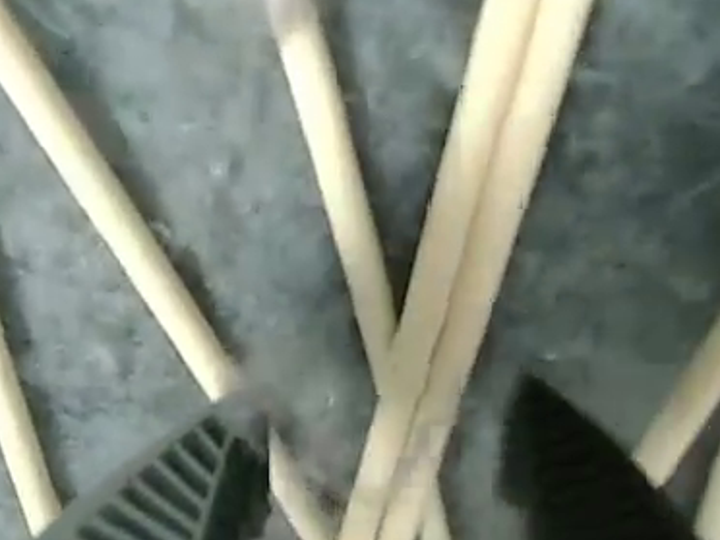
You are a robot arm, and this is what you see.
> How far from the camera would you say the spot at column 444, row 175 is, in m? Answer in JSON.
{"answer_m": 0.11}
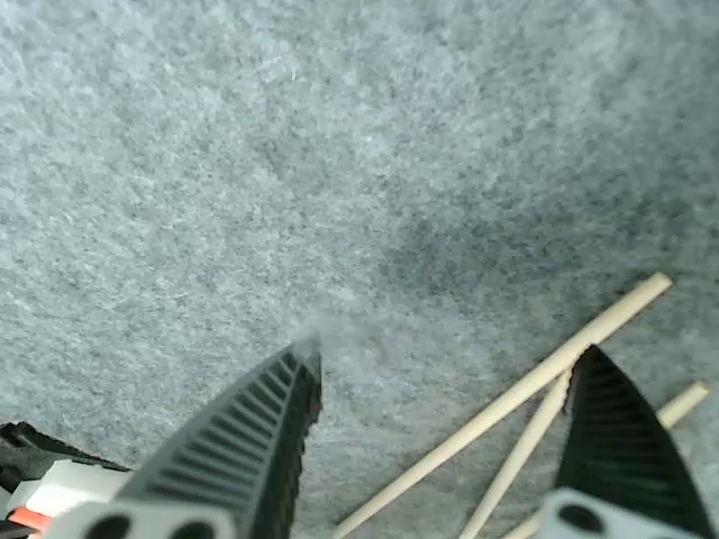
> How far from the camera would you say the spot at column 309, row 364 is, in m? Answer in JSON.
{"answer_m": 0.12}
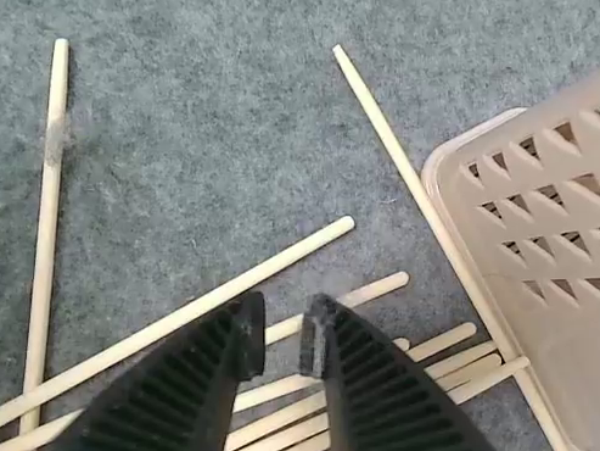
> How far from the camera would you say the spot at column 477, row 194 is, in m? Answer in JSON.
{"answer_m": 0.20}
